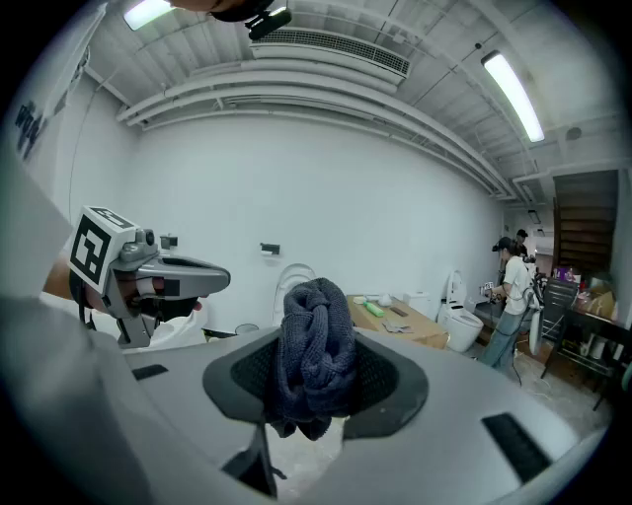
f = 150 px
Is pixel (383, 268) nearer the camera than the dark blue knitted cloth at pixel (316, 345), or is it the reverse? Of pixel (383, 268) and the dark blue knitted cloth at pixel (316, 345), the lower depth value goes to the dark blue knitted cloth at pixel (316, 345).
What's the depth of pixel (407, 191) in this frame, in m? Looking through the camera, pixel (407, 191) is about 1.51 meters away.
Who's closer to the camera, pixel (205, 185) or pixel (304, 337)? Comparing pixel (205, 185) and pixel (304, 337), the smaller distance from the camera belongs to pixel (304, 337).
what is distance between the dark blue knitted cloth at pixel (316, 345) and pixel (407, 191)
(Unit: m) The 3D distance between the dark blue knitted cloth at pixel (316, 345) and pixel (407, 191) comes to 1.93 meters.
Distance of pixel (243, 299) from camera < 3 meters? Yes.
